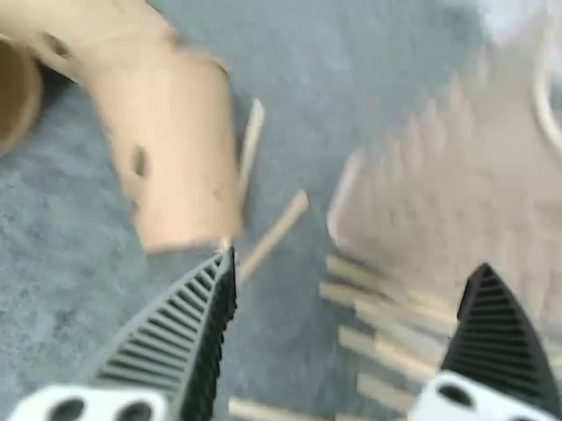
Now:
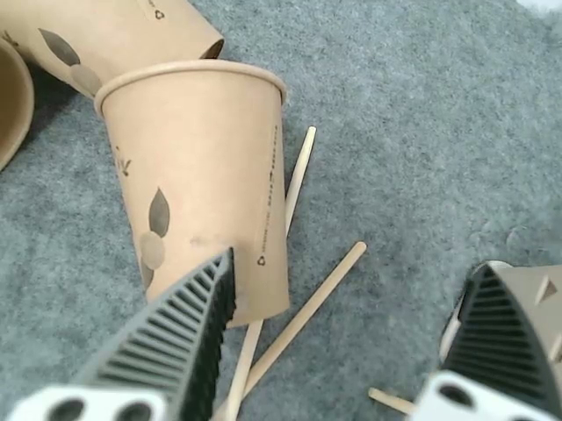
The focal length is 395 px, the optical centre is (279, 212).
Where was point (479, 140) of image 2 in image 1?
[397, 111]
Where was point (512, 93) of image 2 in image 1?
[425, 71]
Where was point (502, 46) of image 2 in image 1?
[416, 29]
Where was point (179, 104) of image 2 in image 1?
[152, 86]
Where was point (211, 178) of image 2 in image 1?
[178, 137]
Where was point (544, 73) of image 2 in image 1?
[454, 53]
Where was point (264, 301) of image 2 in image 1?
[223, 224]
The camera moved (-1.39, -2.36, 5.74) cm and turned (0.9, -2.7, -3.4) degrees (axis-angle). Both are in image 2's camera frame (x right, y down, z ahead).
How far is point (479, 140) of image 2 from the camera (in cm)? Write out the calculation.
Match in image 1: (397, 111)
Lens distortion: small
Without the rotation = (397, 111) rotated by (-0.9, 2.7, 3.4) degrees = (423, 124)
Disparity in x = 423 - 479 = -56 px
Pixels from centre = 423 - 279 = 144 px
Depth = (focal length × move right - pixels from centre × move ahead) / disparity = (395 × (-1.39) - 144 × 5.74) / (-56) = (-549.05 - 826.56) / (-56) = -1375.61 / (-56) = 24.6 cm
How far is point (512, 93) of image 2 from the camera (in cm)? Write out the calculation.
Match in image 1: (425, 71)
Lens distortion: small
Without the rotation = (425, 71) rotated by (-0.9, 2.7, 3.4) degrees = (454, 85)
Disparity in x = 454 - 512 = -58 px
Pixels from centre = 454 - 279 = 175 px
Depth = (focal length × move right - pixels from centre × move ahead) / disparity = (395 × (-1.39) - 175 × 5.74) / (-58) = (-549.05 - 1004.5) / (-58) = -1553.55 / (-58) = 26.8 cm
